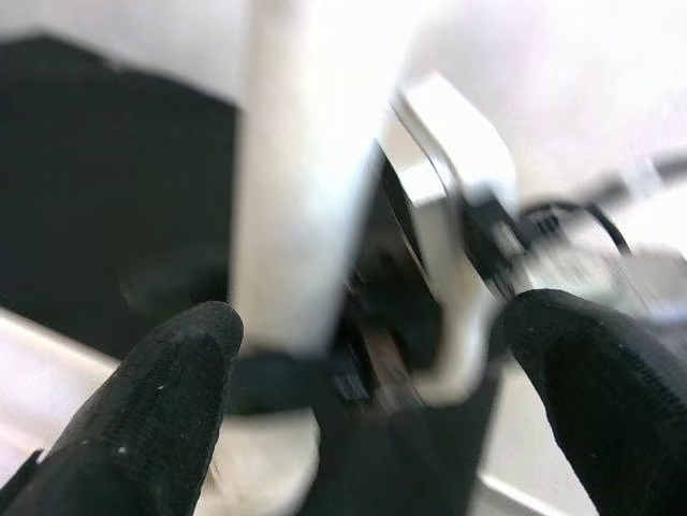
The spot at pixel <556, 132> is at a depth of 49 centimeters.
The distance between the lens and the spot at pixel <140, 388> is 7 centimeters.
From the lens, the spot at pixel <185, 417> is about 7 centimeters away.
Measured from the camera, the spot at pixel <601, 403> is 7 centimeters away.
